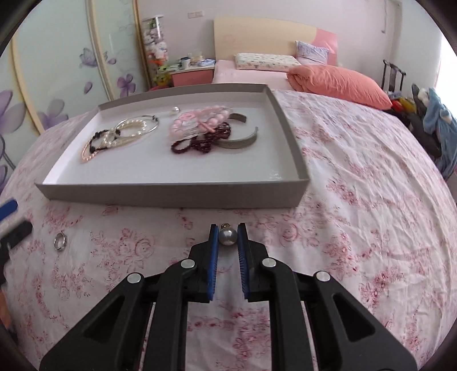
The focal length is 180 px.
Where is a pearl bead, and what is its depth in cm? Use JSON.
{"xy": [227, 235], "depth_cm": 11.5}
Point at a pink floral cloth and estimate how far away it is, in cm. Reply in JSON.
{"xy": [375, 218], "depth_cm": 12.6}
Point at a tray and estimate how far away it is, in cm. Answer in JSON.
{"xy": [264, 174], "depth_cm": 16.3}
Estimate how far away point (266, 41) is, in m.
1.43
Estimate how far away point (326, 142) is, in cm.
19.7
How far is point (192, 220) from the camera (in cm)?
13.6
